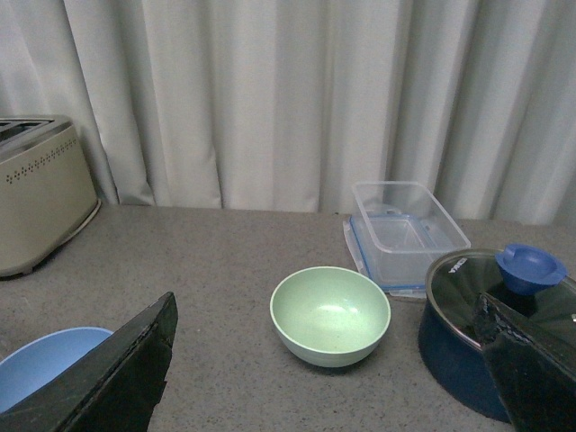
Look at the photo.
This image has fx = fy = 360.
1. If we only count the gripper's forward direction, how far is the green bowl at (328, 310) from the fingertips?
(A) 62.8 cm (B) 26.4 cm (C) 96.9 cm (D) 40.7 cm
(B)
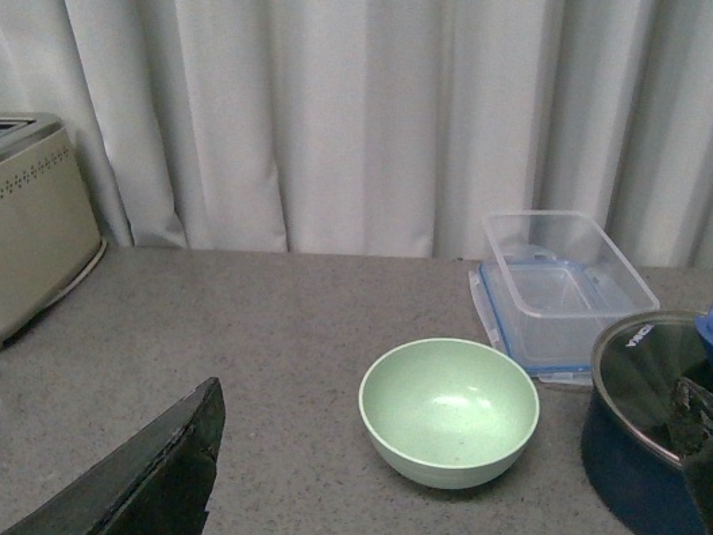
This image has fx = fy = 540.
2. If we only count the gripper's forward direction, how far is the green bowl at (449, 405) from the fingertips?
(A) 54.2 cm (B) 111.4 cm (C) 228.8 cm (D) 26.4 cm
(D)
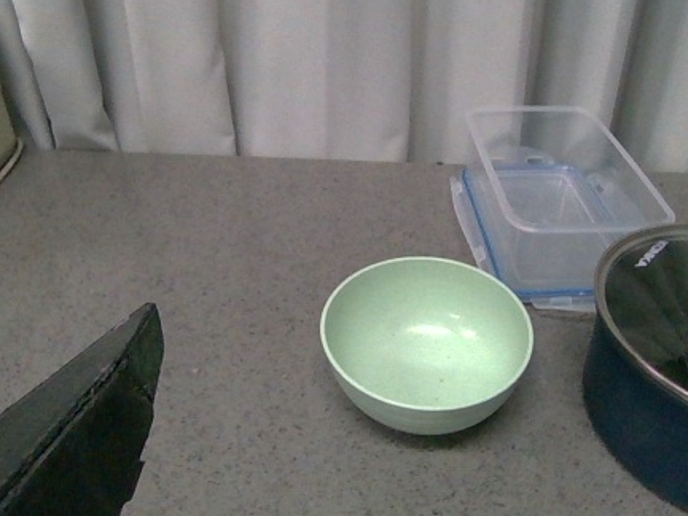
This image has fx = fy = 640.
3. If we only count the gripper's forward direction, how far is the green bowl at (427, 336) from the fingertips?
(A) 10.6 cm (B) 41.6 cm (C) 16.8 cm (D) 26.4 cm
(D)
